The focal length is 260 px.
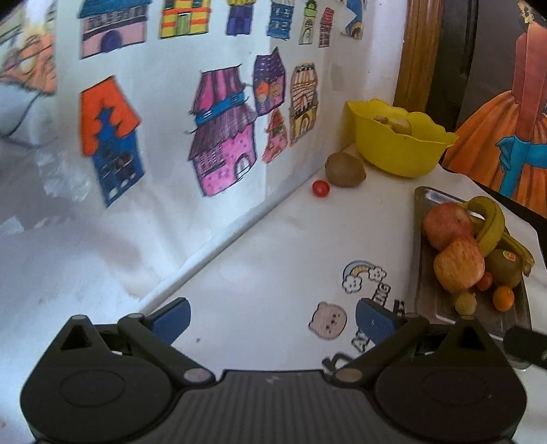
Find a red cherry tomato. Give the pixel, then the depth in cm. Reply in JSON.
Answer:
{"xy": [320, 188], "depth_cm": 37.1}

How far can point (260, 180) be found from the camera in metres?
0.286

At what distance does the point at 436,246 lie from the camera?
0.955 ft

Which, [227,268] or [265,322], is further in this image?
[227,268]

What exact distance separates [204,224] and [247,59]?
0.156 metres

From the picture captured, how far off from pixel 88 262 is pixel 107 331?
4.02 inches

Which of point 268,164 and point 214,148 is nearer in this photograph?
point 214,148

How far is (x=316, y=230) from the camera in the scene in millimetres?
323

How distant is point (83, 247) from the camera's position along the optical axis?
14.3 cm

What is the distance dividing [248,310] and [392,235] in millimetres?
217

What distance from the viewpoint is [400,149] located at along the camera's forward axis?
0.380m

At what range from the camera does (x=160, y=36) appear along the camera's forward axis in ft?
0.405

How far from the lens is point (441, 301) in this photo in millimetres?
243

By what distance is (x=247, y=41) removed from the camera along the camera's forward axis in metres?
0.183

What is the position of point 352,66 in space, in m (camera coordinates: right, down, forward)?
(0.146, -0.292, 0.405)

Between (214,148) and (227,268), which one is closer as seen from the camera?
(214,148)

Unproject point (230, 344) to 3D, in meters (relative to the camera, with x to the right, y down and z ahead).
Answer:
(-0.037, 0.105, 0.204)

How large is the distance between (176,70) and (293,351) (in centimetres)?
23.9
